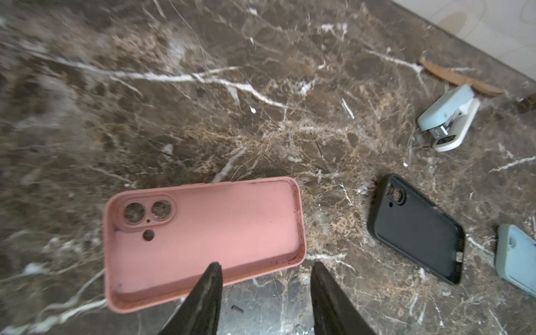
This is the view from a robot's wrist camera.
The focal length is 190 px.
[request] If the gripper visits the stapler and then comes home, is the outward part of the trip rightward as seen from the wrist camera?
[reply] Yes.
[request] If the robot turns its camera a little to the right, does the stapler move toward the middle of the view?
[reply] Yes.
